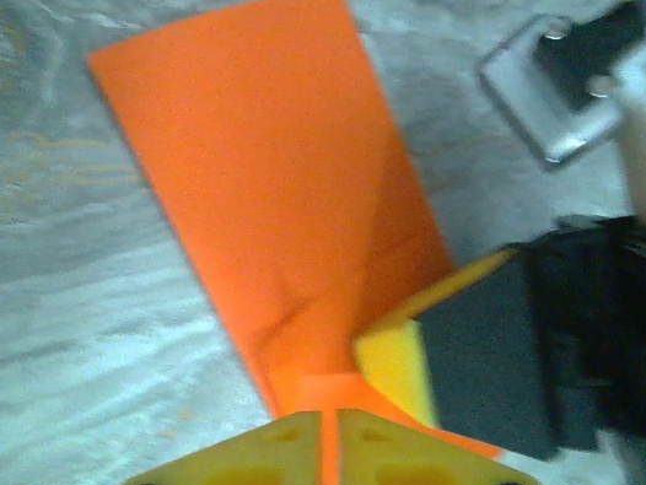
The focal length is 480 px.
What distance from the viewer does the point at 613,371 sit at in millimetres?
128

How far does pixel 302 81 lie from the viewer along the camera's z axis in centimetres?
17.2

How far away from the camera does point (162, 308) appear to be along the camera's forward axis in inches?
5.84

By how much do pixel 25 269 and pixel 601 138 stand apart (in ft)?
0.532

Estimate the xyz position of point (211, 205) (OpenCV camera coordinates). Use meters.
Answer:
(-0.036, -0.012, 0.156)

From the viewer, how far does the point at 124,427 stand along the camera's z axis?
0.142m

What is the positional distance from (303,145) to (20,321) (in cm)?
10.4

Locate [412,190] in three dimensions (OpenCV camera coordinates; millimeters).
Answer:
(35, -20, 193)

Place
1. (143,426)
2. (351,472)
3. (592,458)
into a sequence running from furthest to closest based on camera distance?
(592,458) → (143,426) → (351,472)

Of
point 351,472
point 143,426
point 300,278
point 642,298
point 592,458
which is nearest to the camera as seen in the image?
point 351,472

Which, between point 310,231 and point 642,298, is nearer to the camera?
point 642,298

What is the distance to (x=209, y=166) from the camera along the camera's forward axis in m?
0.156

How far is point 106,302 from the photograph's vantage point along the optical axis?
0.141 m

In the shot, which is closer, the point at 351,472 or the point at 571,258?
the point at 351,472

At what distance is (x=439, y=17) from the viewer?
0.202 meters

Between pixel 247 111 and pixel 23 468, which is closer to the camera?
pixel 23 468

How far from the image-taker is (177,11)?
153 millimetres

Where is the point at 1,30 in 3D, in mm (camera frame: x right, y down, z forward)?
(-88, -58, 131)

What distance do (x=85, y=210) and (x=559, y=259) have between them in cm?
13.6

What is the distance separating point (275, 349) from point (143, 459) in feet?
0.174

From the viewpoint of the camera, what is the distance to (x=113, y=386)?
0.141 metres

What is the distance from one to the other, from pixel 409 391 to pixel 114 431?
9.0 cm

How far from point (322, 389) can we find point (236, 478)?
103 mm
